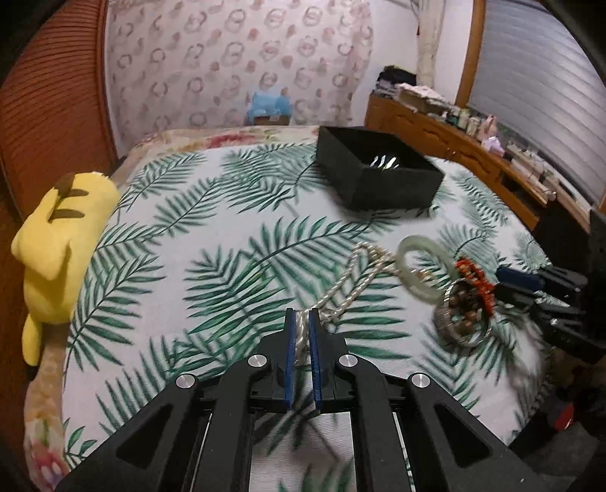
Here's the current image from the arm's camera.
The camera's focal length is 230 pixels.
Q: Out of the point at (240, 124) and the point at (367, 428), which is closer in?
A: The point at (367, 428)
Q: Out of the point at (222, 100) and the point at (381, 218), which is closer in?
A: The point at (381, 218)
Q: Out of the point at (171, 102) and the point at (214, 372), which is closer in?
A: The point at (214, 372)
